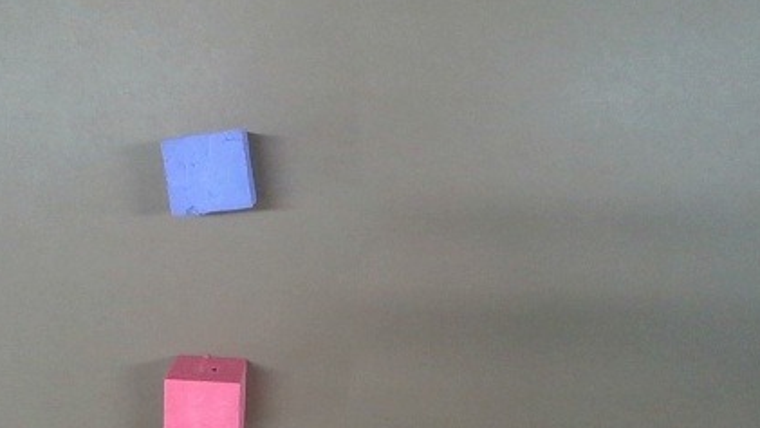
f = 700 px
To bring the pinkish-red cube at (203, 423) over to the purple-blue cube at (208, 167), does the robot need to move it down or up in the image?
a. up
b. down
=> a.
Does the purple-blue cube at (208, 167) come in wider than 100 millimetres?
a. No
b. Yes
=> a.
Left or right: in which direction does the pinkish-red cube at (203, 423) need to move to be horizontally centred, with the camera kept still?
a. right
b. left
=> a.
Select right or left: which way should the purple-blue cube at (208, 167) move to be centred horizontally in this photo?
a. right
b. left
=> a.
